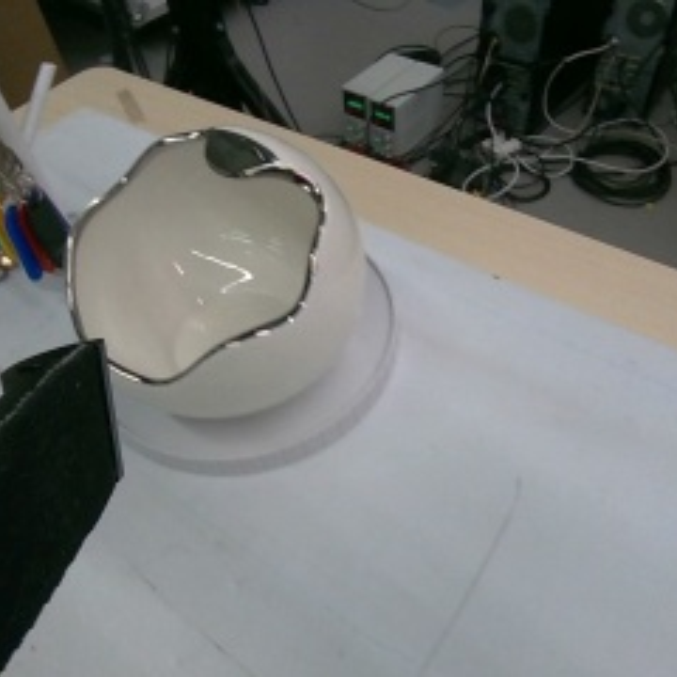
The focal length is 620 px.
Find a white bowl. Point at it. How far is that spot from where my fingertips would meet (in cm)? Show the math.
Where the fingertips would meet: at (389, 373), depth ≈ 11.2 cm
White bowl: at (218, 258), depth ≈ 32.8 cm
Ahead = object depth - fingertip depth = 32.8 - 11.2 = 21.6 cm
Right of the fingertips ≈ -7.4 cm
Down from the fingertips ≈ -4.9 cm
Total distance = √(ahead² + right² + down²) = √(21.6² + (-7.4)² + (-4.9)²) = 23.4 cm
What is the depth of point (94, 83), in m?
0.592
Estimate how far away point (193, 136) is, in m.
0.287
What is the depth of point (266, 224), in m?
0.308
